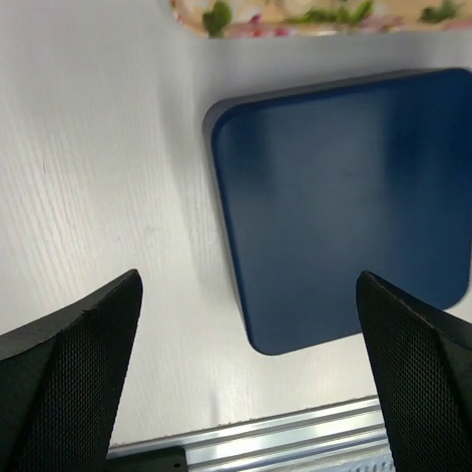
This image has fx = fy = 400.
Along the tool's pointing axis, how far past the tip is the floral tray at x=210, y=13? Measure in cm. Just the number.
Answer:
19.5
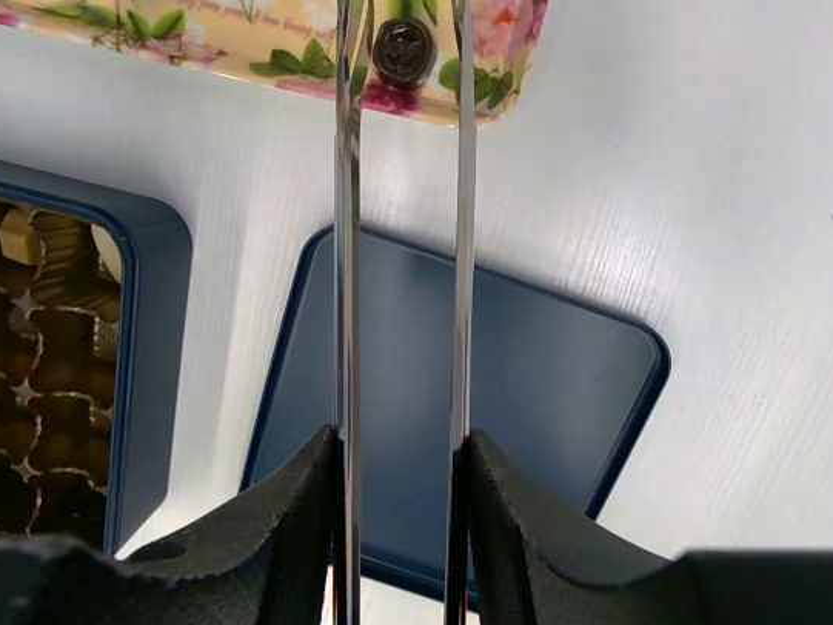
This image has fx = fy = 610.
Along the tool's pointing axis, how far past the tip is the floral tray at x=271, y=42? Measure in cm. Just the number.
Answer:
19.3
